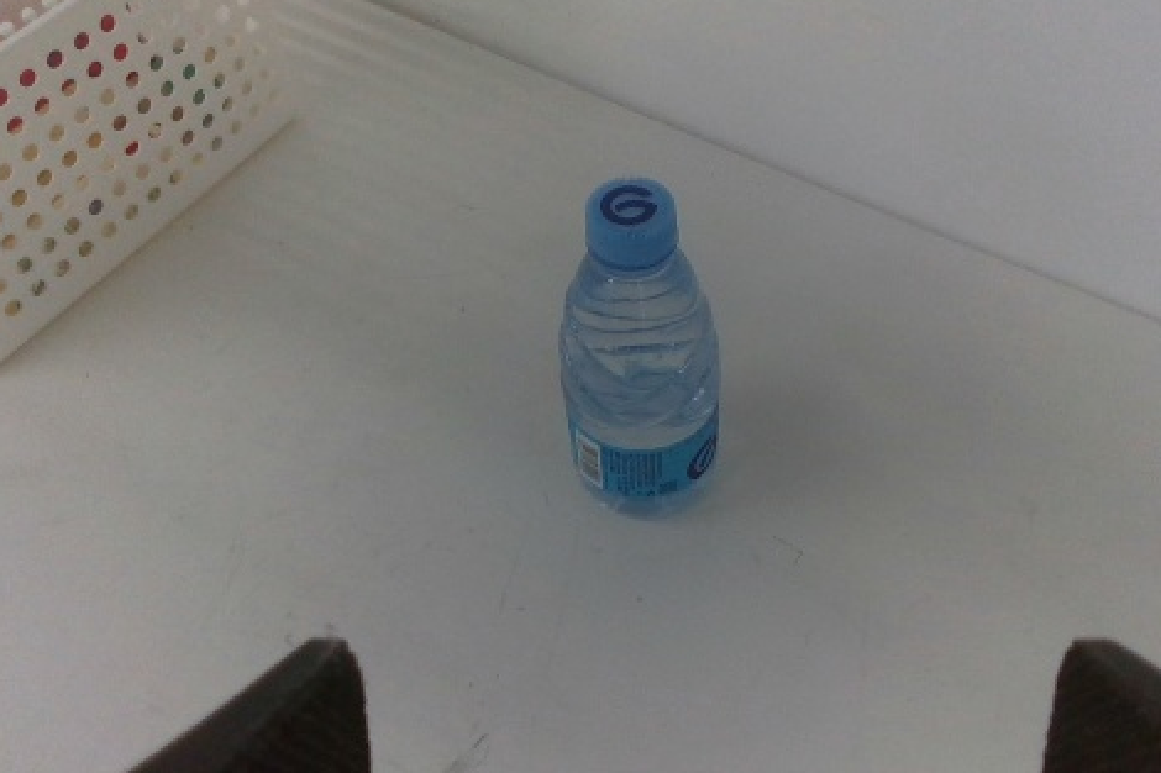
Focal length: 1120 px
What width must the gripper clear to close on the bottle? Reply in plain English.
roughly 0.060 metres

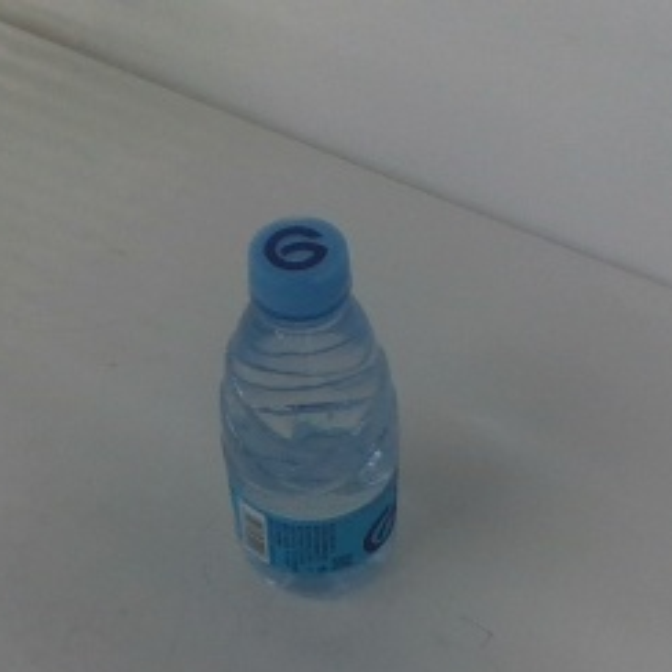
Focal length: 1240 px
What width must the gripper clear to close on the blue-labelled bottle? Reply in plain English.
roughly 0.060 metres

